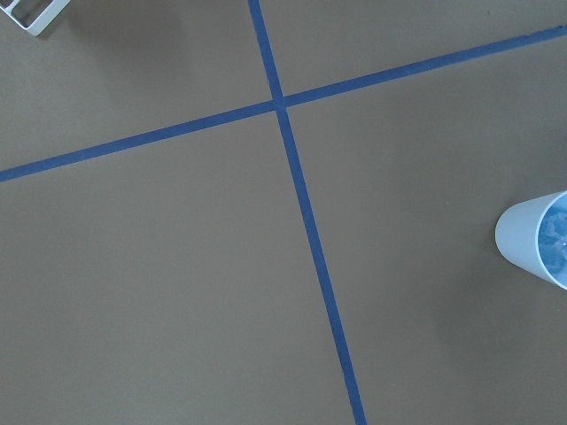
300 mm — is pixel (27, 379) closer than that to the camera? no
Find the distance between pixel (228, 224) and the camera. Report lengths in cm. 37.8 cm
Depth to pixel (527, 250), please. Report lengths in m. 0.308 m
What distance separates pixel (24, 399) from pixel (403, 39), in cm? 48.3 cm
